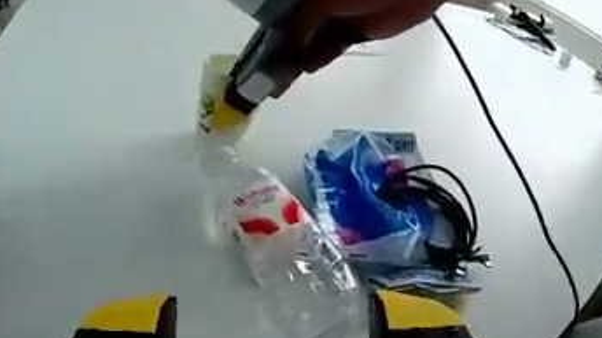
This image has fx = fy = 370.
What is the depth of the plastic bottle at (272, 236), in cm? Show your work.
True size ≈ 5.4 cm
Edge pixels: (243, 253), (310, 215)
Size in the image = √((310 − 243)² + (253 − 215)²) = 77 px
Depth = focal length × true size ÷ size in the image = 370 × 5.4 ÷ 77 = 25.9 cm
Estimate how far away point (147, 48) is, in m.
0.555
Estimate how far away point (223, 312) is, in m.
0.239
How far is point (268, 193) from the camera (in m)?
0.269
